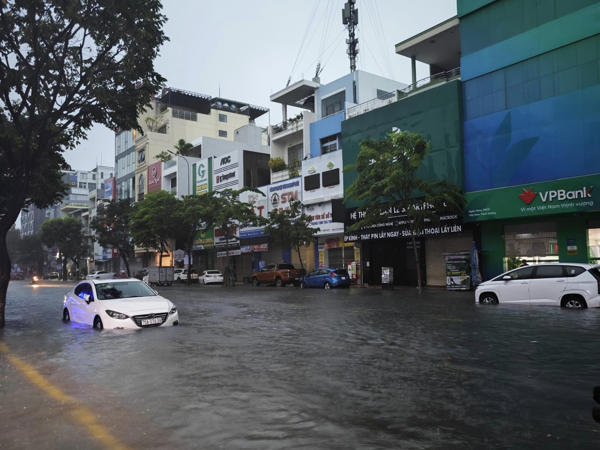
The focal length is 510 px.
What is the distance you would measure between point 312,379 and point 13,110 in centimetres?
1260

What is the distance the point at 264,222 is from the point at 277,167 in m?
5.51

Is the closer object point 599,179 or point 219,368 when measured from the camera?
point 219,368

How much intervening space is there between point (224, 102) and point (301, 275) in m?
46.2

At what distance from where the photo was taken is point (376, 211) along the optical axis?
27.9 m

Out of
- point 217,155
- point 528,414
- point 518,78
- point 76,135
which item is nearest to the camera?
point 528,414

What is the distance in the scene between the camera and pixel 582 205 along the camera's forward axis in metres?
22.3

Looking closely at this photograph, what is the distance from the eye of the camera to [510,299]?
16535 millimetres

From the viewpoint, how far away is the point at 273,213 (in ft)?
123

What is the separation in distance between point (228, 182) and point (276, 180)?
8289 mm

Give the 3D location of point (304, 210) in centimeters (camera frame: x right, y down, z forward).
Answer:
(34, -111, 3918)

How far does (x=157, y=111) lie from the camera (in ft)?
235

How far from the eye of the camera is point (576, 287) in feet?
48.6

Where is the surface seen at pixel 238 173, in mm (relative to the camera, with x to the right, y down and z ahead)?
(-6023, -5003, 49285)

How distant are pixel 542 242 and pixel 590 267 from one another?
35.6 feet

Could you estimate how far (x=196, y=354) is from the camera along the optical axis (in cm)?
827

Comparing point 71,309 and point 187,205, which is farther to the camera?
point 187,205

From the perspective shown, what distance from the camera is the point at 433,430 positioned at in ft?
14.5

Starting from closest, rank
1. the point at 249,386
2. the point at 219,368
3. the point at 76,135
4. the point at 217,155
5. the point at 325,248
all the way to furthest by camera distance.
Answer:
the point at 249,386, the point at 219,368, the point at 76,135, the point at 325,248, the point at 217,155

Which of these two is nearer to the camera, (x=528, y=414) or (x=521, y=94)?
(x=528, y=414)

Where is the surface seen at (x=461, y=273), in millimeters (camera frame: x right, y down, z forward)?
(8424, 2557, 26769)

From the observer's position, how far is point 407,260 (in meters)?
32.5

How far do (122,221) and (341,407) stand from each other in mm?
58642
